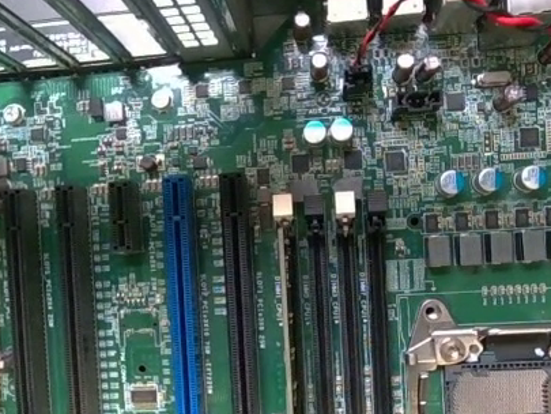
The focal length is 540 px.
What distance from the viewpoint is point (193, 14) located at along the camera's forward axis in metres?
0.164

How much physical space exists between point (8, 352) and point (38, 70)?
10.6 centimetres

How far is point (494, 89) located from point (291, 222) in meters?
0.085

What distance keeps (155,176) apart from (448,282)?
0.113 m

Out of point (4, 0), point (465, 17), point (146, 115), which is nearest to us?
point (4, 0)

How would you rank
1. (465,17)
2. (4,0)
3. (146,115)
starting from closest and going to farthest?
(4,0) < (465,17) < (146,115)

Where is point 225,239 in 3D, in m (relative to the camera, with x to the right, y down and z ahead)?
(-0.018, 0.011, 0.188)

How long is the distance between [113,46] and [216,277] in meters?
0.088

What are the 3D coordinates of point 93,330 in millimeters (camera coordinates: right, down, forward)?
(-68, 46, 196)

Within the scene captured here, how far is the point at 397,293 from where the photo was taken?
0.621ft

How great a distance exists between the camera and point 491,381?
7.18 inches

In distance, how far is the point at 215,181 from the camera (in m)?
0.198

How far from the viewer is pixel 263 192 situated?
196mm

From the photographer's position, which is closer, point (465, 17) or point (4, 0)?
point (4, 0)

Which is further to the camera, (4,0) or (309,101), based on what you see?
(309,101)

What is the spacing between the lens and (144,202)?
200 millimetres

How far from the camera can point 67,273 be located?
0.192 m

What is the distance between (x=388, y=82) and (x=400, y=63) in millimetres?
12

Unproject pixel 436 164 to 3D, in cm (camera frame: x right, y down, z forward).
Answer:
(5.6, -1.5, 19.1)

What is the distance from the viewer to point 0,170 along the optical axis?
204 millimetres

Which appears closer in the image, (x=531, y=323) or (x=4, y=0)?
(x=4, y=0)

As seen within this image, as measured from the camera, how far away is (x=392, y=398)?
185 millimetres
